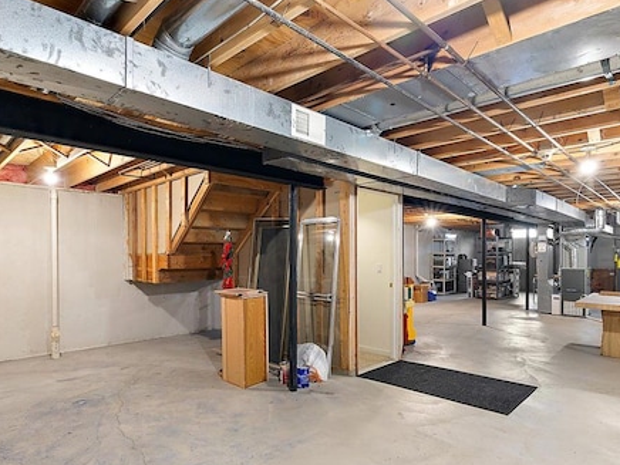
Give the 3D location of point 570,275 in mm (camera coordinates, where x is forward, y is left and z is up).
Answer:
(8219, -5364, -892)

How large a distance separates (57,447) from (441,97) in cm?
334

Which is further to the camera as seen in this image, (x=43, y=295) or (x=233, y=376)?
(x=43, y=295)

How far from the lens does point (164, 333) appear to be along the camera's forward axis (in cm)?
623

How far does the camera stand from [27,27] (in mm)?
1403

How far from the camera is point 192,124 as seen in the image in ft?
6.90

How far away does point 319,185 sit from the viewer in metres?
4.11

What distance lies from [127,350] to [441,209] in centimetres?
487

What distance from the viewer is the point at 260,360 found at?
391cm

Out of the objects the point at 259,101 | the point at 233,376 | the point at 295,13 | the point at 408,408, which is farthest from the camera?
the point at 233,376

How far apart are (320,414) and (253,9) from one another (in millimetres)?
2746

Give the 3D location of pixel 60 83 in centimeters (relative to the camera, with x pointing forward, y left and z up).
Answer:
(161, 96, 57)

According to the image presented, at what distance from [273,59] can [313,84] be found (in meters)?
0.36

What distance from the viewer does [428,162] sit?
12.0 feet

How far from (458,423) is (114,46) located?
3.13 meters

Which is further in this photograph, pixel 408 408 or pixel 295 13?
pixel 408 408

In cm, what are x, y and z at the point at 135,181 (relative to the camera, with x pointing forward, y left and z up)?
(525, 222, 64)

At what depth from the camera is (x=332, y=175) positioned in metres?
3.50

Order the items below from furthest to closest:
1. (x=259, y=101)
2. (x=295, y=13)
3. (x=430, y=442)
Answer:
(x=430, y=442)
(x=259, y=101)
(x=295, y=13)

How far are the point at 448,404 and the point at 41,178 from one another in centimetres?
529

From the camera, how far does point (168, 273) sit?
18.3ft

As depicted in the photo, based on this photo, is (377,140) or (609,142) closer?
(377,140)

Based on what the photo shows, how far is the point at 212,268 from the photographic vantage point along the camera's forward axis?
6004mm
